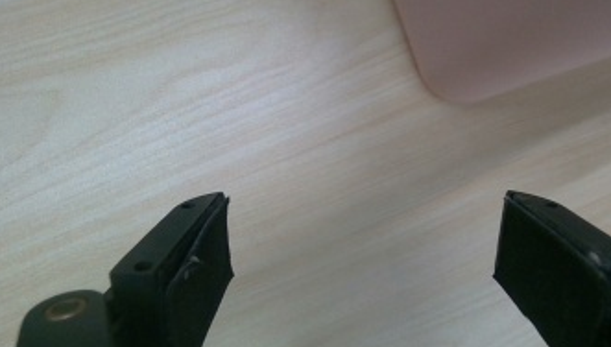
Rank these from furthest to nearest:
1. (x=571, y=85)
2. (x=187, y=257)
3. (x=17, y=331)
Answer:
(x=571, y=85), (x=17, y=331), (x=187, y=257)

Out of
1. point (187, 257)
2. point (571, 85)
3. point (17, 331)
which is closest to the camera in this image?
point (187, 257)

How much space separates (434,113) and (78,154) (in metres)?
0.17

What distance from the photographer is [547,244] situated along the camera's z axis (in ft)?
0.26

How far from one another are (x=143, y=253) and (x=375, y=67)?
15.5 centimetres

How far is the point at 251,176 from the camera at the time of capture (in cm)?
19.0

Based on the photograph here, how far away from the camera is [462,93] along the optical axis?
0.665 ft

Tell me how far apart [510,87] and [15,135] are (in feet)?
0.77

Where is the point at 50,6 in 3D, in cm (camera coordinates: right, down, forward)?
(-10.8, -7.1, 17.9)

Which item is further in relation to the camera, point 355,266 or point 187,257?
point 355,266

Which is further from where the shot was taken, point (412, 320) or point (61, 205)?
point (412, 320)

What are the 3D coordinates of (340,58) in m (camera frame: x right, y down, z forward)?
(0.017, -0.055, 0.195)

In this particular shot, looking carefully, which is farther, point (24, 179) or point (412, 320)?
point (412, 320)

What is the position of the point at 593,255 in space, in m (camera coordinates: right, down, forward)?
(0.052, 0.015, 0.068)

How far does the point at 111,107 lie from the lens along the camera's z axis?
18.2 centimetres

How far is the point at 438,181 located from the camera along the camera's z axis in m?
0.20

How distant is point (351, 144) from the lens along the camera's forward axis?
0.643ft

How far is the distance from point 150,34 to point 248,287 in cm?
12.3

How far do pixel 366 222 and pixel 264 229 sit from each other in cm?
5.0

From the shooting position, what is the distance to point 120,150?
182 mm

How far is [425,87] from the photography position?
201 millimetres

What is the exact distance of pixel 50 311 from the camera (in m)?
0.06
